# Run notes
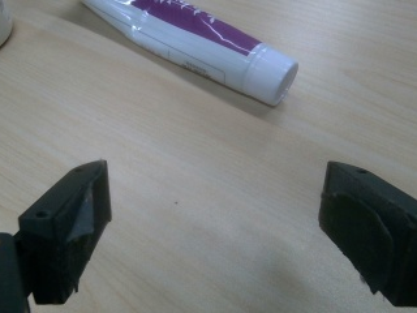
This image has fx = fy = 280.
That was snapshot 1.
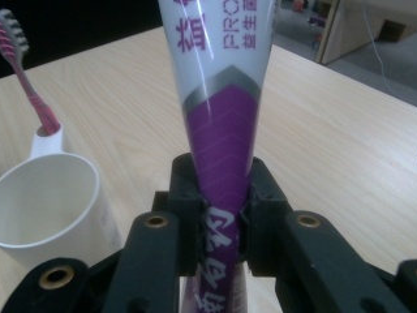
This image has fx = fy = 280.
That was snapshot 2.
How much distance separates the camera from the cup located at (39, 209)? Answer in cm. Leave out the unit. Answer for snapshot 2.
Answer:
21.8
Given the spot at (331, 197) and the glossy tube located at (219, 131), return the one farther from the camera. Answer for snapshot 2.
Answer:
spot at (331, 197)
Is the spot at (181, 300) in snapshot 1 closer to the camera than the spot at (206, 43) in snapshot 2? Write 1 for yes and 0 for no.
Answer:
0
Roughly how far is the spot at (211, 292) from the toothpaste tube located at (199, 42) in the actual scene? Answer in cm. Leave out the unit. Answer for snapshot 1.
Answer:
13.7
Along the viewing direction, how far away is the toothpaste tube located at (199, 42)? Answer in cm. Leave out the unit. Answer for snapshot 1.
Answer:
17.1
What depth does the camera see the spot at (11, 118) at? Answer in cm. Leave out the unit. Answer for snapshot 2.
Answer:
38.9
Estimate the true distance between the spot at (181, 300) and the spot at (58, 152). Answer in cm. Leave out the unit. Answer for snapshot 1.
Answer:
10.7
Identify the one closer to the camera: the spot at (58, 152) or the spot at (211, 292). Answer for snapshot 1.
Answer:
spot at (211, 292)
